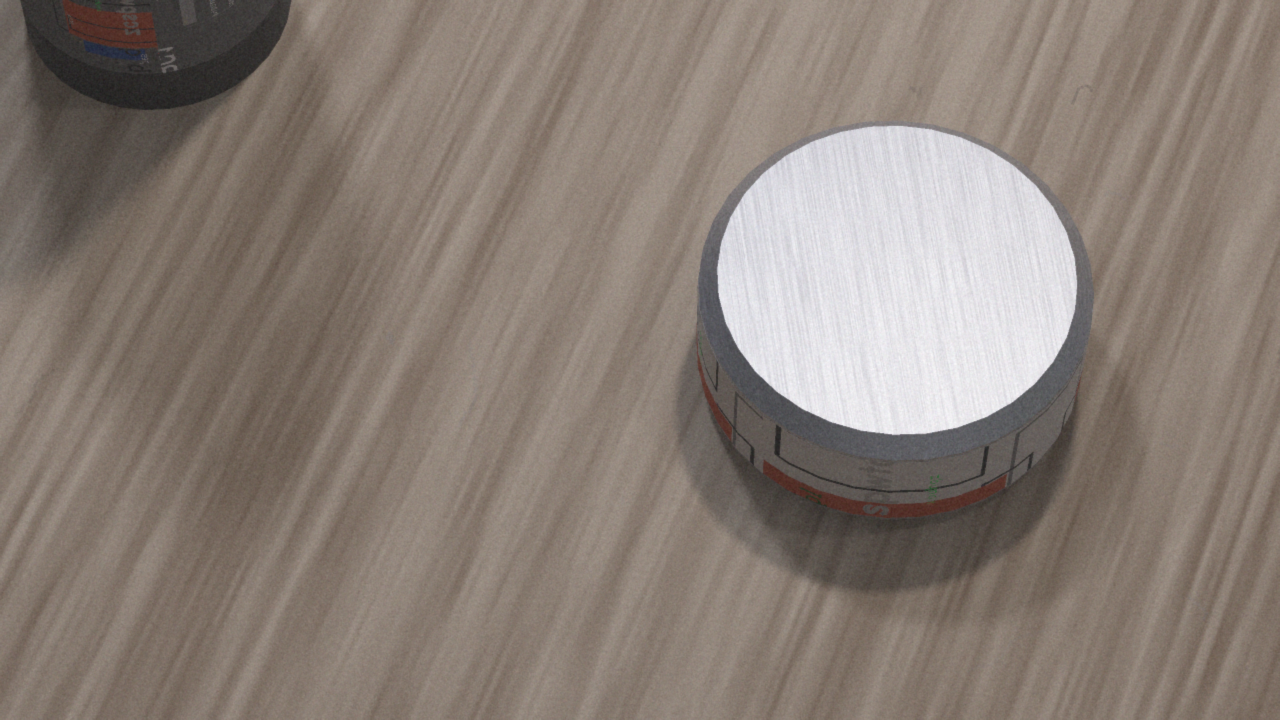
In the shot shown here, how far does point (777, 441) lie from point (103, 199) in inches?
6.69

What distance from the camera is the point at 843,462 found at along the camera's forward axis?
2.745 ft

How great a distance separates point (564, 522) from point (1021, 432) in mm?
101

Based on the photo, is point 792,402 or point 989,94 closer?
point 792,402

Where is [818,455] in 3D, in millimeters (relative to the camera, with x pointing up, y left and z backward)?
(-20, -38, -838)

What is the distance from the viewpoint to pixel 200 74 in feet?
2.968

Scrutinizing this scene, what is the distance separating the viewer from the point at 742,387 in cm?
84.0

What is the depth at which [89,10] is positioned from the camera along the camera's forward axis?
880 mm

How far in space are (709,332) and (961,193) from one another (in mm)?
64

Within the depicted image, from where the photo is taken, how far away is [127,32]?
0.885 meters

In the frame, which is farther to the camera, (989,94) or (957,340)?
(989,94)

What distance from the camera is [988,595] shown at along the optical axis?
0.851 metres

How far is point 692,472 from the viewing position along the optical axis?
866 mm

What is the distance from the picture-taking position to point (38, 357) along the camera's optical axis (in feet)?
2.887

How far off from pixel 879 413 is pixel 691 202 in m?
0.090

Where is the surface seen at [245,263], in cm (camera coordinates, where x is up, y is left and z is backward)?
(2.2, 8.9, -89.2)

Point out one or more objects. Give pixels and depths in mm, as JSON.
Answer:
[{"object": "can", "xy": [893, 319], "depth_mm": 844}]
